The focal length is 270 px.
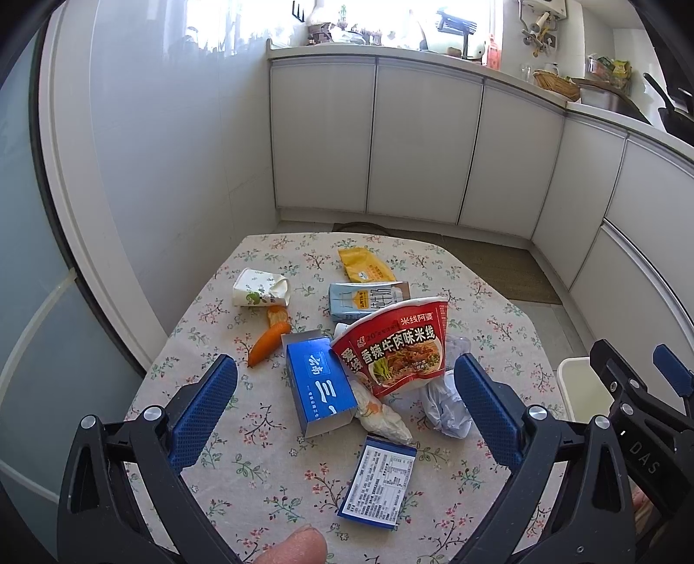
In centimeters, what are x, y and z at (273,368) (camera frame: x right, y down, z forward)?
(-9.7, 11.2, 33.1)

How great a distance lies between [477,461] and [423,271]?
35.1 centimetres

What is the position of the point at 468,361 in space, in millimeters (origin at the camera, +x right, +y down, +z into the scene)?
(49, 31, 97)

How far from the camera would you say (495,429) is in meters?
0.069

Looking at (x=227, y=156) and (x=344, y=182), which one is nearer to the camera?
(x=227, y=156)

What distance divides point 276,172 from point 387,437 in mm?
1053

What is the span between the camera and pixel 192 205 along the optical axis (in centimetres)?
56.2

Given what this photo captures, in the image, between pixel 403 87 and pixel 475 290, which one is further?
pixel 403 87

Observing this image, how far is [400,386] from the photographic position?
0.259m

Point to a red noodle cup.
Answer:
(393, 347)

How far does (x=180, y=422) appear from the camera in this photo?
0.206ft

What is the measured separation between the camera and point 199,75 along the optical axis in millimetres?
422

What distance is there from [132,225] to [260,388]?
38.3 cm

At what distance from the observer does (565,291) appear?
0.803 metres

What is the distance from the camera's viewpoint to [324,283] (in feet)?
1.484

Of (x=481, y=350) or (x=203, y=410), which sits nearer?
(x=203, y=410)

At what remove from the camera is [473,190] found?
968 mm

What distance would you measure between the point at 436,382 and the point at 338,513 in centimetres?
17.5
